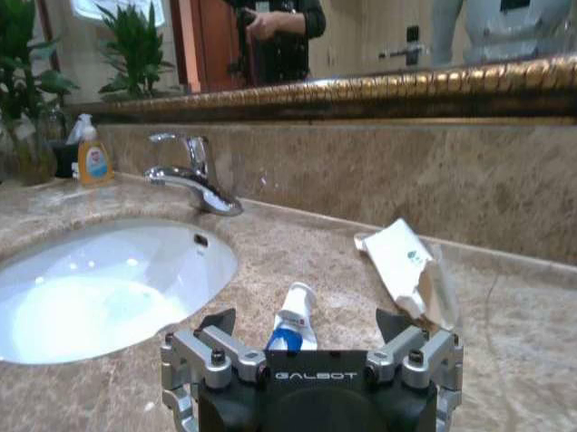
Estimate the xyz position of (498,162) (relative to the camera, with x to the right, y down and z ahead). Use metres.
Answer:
(0.265, -0.051, 0.367)

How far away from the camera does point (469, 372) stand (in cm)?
23.1

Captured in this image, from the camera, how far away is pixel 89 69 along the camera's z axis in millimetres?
1297

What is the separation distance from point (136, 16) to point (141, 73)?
15.3 centimetres

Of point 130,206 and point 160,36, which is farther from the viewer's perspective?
point 160,36

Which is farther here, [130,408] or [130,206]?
[130,206]

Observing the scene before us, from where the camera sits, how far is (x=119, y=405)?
0.231 metres

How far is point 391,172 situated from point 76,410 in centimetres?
42.9

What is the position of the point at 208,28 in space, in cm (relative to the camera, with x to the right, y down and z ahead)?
(-64.7, -113.2, 237.7)

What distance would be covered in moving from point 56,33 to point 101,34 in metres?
0.156

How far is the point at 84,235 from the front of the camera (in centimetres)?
60.9

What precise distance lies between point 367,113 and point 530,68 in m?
0.200

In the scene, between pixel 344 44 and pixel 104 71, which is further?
pixel 344 44

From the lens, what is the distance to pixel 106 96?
1.110 meters

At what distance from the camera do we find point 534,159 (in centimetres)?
34.4

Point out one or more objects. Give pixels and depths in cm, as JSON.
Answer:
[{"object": "packet", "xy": [402, 265], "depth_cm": 31.2}]

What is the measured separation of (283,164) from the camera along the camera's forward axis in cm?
58.5

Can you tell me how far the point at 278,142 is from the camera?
1.911 feet
